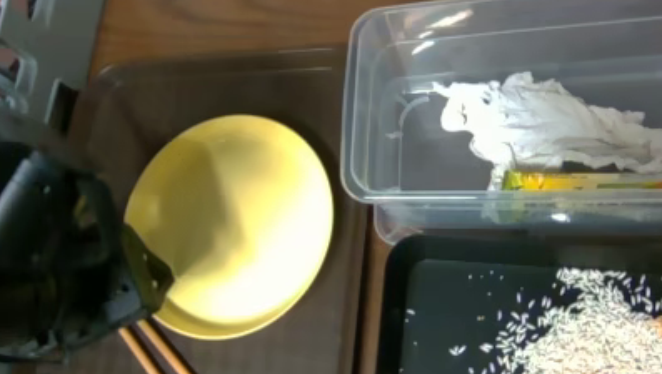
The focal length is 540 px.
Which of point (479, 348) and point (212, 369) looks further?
point (212, 369)

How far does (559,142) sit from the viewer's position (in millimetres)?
377

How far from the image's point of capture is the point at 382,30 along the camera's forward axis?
36.0 cm

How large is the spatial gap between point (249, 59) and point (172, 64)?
7.8 centimetres

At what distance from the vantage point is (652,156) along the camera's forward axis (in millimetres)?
357

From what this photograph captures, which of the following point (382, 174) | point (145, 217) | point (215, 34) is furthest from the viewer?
point (215, 34)

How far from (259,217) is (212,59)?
164 mm

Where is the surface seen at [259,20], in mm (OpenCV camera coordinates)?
(-66, -153, 513)

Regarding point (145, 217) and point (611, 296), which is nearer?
point (611, 296)

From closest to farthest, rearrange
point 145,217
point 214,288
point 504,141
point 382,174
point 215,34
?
point 382,174 → point 504,141 → point 214,288 → point 145,217 → point 215,34

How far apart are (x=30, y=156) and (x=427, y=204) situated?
20.7 cm

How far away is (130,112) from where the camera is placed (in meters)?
0.518

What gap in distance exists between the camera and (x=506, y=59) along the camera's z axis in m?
0.402

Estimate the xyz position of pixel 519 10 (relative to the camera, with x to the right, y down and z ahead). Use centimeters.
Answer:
(12.7, -11.8, 37.3)

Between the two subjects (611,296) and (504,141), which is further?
(504,141)

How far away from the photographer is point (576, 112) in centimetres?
37.9

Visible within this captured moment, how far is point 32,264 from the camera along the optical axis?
260mm

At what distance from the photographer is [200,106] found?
50.0 cm

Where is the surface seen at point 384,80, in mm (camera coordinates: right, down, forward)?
(36, -71, 372)

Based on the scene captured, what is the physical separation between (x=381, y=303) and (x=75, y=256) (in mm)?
209

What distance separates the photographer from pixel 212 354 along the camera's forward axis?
416 mm

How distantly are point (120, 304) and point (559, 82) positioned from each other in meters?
0.344

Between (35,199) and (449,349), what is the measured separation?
27.5cm
